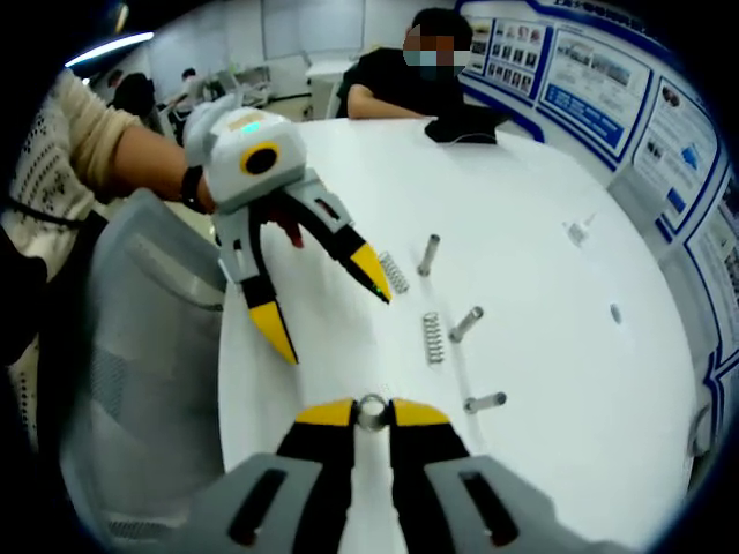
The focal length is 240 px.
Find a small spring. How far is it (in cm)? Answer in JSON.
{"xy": [396, 277], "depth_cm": 26.8}
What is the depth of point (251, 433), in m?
0.176
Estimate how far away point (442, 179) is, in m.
0.403
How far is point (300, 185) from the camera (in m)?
0.180
